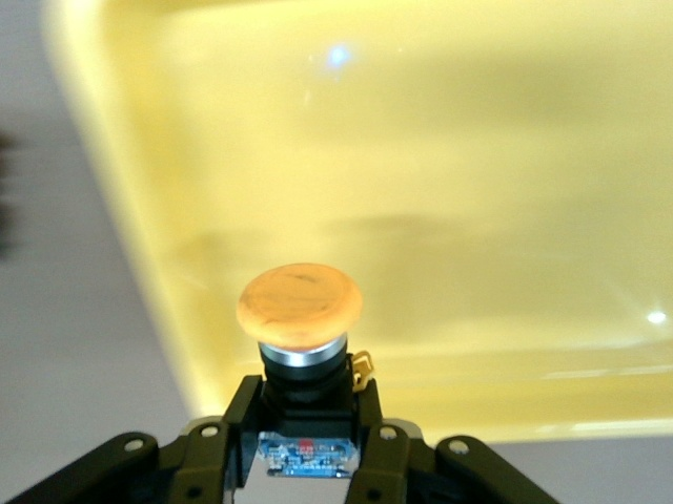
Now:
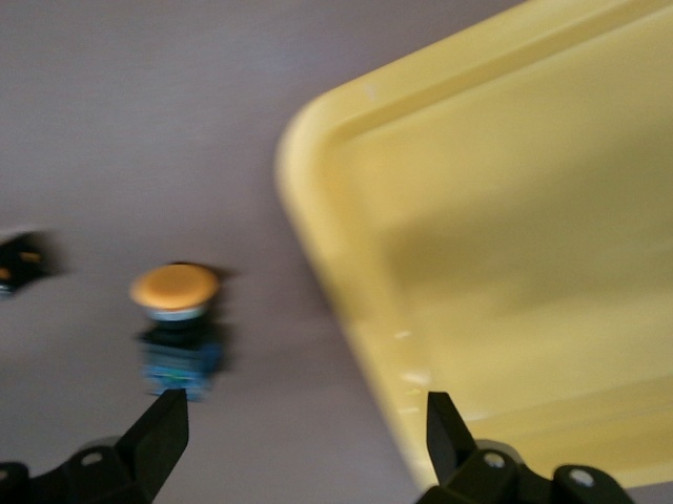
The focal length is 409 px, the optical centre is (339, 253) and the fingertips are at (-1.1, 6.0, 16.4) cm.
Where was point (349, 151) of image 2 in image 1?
[164, 26]
